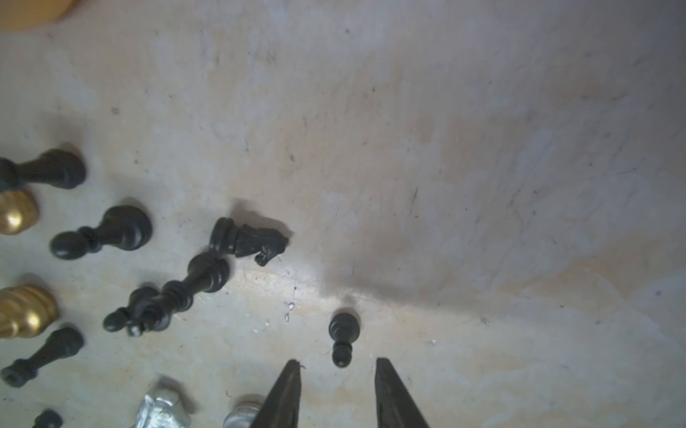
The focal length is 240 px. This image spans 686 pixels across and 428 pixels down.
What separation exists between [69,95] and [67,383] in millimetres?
169

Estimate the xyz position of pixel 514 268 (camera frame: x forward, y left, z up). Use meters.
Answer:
(0.108, -0.079, -0.019)

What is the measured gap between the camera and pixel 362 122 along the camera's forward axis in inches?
3.84

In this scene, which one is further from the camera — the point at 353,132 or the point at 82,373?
the point at 82,373

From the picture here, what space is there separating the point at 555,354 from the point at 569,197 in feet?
0.242

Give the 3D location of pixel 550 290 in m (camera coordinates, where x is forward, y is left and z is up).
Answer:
(0.109, -0.096, -0.028)

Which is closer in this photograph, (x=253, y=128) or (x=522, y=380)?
(x=253, y=128)

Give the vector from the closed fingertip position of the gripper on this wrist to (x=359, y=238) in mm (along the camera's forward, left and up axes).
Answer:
(16, -9, 44)

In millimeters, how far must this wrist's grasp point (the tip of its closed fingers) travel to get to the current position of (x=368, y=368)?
45

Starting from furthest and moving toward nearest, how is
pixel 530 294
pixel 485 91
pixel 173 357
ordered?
1. pixel 173 357
2. pixel 530 294
3. pixel 485 91

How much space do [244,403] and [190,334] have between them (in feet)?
0.169

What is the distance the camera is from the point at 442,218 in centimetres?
10.5

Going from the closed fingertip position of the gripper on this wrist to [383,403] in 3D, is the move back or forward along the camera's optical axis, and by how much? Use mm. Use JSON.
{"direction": "back", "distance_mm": 18}

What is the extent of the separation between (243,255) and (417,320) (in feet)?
0.290

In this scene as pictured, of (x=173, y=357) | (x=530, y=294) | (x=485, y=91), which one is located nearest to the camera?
(x=485, y=91)

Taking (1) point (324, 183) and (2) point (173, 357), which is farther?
(2) point (173, 357)

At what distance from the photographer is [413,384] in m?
0.131

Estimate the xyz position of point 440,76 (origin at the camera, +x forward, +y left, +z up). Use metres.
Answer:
(0.091, -0.038, 0.052)

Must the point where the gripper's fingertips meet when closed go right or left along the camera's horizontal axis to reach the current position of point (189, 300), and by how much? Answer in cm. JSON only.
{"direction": "left", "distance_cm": 6.3}

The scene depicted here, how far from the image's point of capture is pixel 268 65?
9.5 cm

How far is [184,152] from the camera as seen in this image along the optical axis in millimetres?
108

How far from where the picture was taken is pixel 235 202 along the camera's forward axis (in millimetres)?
112

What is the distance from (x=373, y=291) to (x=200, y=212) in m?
0.091

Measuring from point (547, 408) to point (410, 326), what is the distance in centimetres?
8.6

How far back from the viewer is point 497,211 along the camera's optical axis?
102mm

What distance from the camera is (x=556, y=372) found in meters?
0.121

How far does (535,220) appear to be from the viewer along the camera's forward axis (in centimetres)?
10.2
